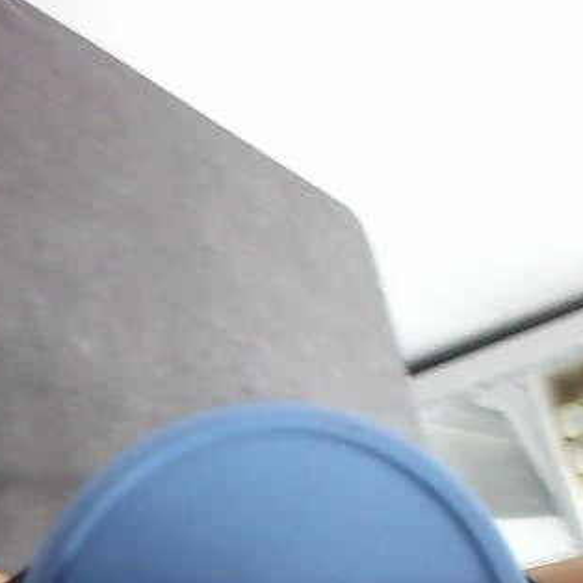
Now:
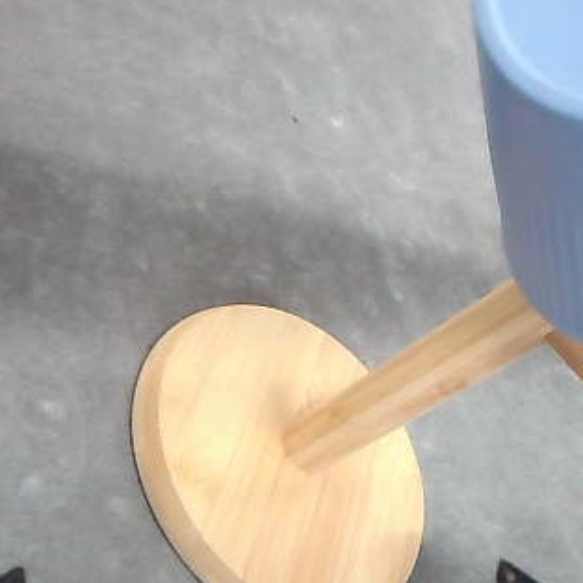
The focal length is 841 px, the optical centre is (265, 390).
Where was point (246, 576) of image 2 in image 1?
out of view
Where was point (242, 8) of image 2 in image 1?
[8, 221]
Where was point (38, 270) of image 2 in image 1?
out of view
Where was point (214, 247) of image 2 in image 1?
out of view
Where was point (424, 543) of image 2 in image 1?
out of view
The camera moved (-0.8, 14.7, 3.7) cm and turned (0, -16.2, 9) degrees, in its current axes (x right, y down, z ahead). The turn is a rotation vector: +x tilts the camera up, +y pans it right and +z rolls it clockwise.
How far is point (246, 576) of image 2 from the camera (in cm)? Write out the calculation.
In image 1: out of view, so can't triangulate
Estimated depth ≈ 32.3 cm
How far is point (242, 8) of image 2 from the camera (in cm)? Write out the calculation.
In image 1: (8, 221)
Lens distortion: small
Without the rotation = (8, 221) rotated by (0, 16.2, -9) degrees = (231, 251)
Disparity in y = 251 − 8 = 243 px
Pixels from centre = 251 − 390 = -139 px
Depth = (focal length × move down − pixels from centre × move ahead) ÷ disparity = (841 × 14.7 − (-139) × 3.7) ÷ 243 = (12362.7 − (-514.3)) ÷ 243 = 12877 ÷ 243 = 53.0 cm
